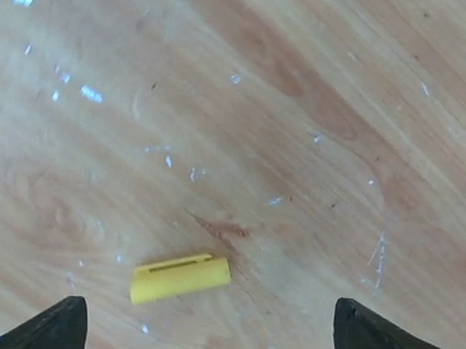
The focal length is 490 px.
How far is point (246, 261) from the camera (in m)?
0.21
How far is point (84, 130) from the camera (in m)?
0.19
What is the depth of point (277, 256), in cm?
21.0
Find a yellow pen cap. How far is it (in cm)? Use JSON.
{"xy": [193, 273], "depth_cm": 20.2}
